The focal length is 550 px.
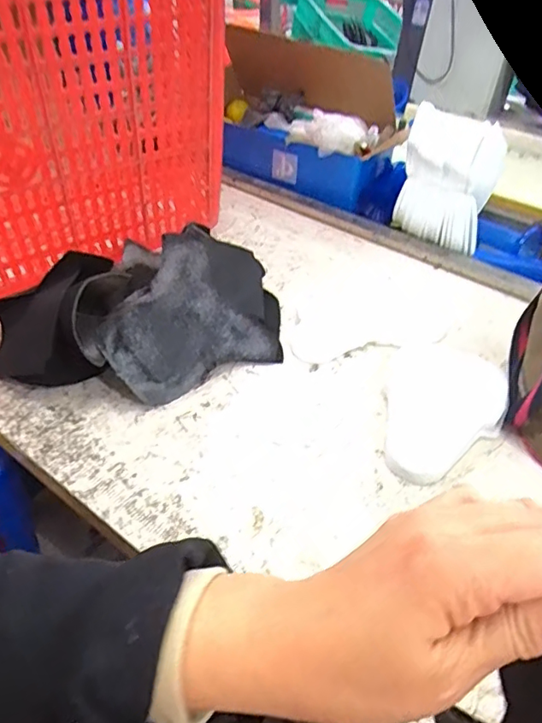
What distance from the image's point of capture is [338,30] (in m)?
2.181

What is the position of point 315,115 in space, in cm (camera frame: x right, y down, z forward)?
(6.8, -37.1, 82.3)

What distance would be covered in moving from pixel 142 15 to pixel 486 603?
589 mm

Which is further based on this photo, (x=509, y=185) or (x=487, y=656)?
(x=509, y=185)

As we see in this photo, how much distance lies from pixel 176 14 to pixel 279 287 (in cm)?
32.1

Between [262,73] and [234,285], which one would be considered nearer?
[234,285]

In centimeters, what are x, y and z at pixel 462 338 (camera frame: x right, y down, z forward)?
(22.5, -2.7, 64.3)

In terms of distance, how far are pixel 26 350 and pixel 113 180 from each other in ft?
0.746

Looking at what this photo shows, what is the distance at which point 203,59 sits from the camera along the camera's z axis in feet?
1.965

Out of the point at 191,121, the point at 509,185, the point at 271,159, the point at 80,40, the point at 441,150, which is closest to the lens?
the point at 80,40

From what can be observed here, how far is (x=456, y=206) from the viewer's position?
29.24 inches

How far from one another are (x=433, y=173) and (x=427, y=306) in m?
0.206

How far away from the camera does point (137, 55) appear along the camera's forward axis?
1.833 ft

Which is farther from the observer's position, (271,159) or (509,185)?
(509,185)

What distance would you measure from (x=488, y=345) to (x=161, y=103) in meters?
0.464

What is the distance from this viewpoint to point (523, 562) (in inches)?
7.24

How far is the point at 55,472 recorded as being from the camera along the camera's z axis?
1.632 feet

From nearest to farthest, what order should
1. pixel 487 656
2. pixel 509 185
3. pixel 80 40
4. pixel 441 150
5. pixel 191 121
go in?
pixel 487 656
pixel 80 40
pixel 191 121
pixel 441 150
pixel 509 185

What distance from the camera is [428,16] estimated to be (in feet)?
3.462

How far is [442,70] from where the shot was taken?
3.507 ft

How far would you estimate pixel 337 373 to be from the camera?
1.968 feet

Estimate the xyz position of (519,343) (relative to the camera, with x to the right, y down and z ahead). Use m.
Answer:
(0.261, -0.019, 0.573)

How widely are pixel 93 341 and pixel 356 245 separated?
41.7 centimetres
